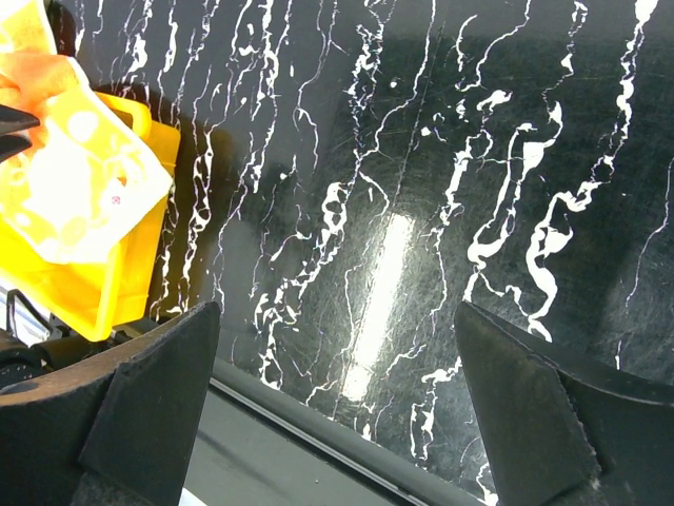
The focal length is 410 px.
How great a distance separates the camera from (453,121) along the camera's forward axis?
1.013ft

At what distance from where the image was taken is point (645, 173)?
0.255 meters

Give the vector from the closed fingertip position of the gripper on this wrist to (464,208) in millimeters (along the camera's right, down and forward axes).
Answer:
(94, -56, 157)

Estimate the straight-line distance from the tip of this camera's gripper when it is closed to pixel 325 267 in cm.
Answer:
21.5

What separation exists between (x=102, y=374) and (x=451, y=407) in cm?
28.4

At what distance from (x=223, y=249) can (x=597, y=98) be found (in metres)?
0.338

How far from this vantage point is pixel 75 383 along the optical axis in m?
0.076

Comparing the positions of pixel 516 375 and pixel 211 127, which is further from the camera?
pixel 211 127

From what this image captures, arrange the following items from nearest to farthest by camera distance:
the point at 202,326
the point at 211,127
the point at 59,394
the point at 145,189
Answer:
the point at 59,394 → the point at 202,326 → the point at 145,189 → the point at 211,127

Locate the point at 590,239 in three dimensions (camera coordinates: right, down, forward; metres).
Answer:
(0.164, -0.012, 0.270)

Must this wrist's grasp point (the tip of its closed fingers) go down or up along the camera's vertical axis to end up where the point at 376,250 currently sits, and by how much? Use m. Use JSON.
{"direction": "up", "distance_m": 0.025}

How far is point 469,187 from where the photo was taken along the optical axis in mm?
305

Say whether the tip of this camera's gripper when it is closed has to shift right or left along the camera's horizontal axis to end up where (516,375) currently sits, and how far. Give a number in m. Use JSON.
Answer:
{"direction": "right", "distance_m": 0.044}

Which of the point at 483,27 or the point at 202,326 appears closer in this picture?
the point at 202,326

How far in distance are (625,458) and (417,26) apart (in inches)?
13.11

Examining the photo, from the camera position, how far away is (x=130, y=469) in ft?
0.283

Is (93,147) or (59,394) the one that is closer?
(59,394)

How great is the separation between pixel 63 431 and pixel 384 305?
285 mm

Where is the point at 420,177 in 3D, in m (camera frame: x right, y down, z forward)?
(0.062, -0.062, 0.322)

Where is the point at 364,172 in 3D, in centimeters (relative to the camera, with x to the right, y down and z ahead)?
(2.0, -7.1, 34.4)

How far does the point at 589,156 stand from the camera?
26.8 centimetres

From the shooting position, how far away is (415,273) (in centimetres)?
32.6

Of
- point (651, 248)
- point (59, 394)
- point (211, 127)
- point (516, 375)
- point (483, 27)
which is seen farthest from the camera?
point (211, 127)

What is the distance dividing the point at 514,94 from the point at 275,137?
0.681 ft

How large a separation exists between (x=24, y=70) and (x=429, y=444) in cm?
54.2

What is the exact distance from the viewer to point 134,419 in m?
0.088

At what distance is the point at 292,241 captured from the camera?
14.94 inches
